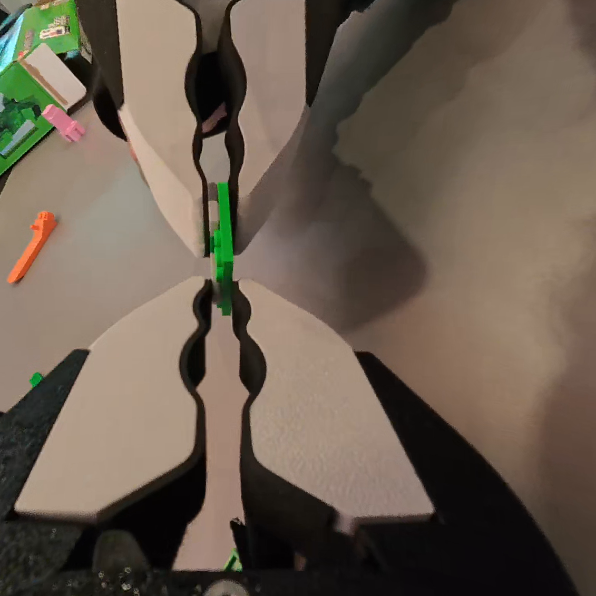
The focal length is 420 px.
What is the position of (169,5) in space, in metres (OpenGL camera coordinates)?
(-0.045, 0.098, -0.140)

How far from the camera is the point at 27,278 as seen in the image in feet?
1.087

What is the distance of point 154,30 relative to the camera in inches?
5.43

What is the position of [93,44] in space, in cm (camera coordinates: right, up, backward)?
(-6.9, 8.4, -13.2)

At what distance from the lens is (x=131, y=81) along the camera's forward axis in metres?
0.134

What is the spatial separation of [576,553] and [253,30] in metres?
0.181

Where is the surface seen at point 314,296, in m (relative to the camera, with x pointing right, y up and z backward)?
(0.004, 0.000, -0.200)

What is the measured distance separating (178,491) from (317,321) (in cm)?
5.5

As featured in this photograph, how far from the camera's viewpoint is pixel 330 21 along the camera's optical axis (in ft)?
0.502

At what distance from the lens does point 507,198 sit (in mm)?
186

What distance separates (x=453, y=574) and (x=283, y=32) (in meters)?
0.156

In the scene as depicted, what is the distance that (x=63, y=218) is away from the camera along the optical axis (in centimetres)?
35.5

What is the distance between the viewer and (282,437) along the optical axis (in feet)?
0.247

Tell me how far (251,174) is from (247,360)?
6.7 centimetres

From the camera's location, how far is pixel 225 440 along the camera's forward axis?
18.0cm

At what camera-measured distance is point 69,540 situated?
0.053m
